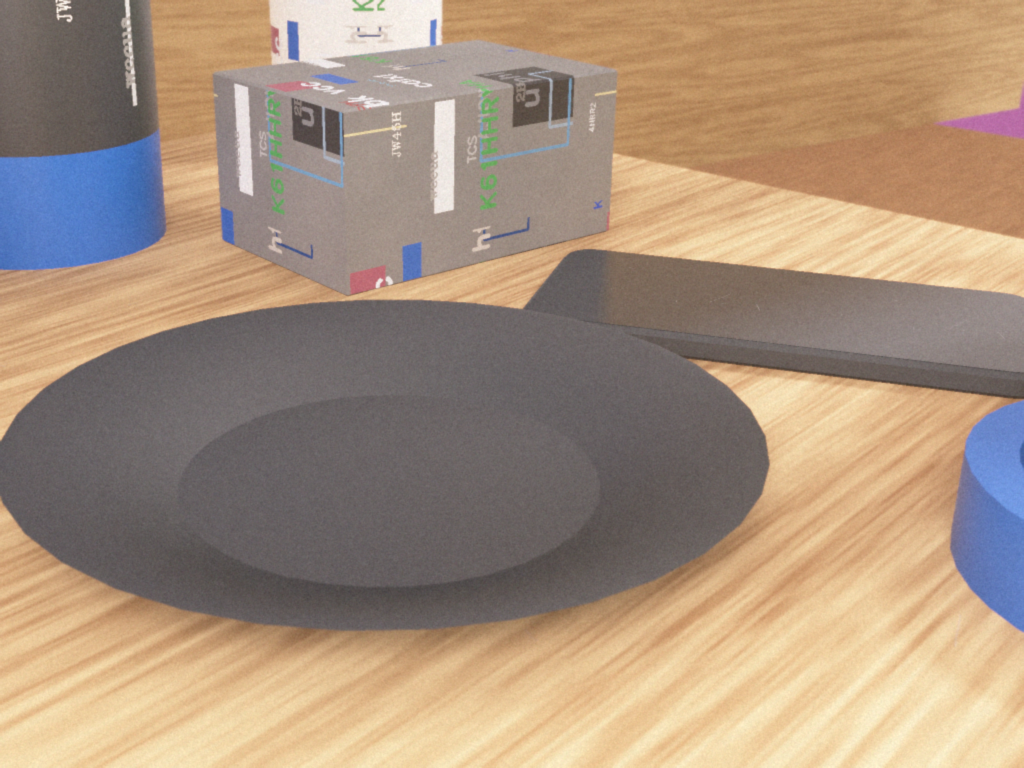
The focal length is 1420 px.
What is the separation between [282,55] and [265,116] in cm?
17.3

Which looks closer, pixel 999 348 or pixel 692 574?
pixel 692 574

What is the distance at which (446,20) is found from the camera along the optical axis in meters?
3.677

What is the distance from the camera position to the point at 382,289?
19.12 inches

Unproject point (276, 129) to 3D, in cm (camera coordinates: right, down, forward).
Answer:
(-8.1, -8.7, 48.4)

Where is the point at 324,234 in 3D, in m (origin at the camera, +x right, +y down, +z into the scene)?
(-0.063, -0.050, 0.478)

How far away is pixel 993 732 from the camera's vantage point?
0.264m

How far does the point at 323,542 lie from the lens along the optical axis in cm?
31.5

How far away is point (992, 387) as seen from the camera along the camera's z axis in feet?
1.345

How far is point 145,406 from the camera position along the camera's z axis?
1.189 feet

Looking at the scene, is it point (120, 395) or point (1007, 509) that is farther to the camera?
point (120, 395)

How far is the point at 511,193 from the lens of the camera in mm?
513

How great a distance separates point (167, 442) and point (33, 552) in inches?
1.92

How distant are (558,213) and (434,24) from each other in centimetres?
16.7

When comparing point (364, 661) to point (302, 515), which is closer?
point (364, 661)

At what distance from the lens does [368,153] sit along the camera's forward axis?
46.4cm

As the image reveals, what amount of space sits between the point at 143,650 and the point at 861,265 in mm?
331
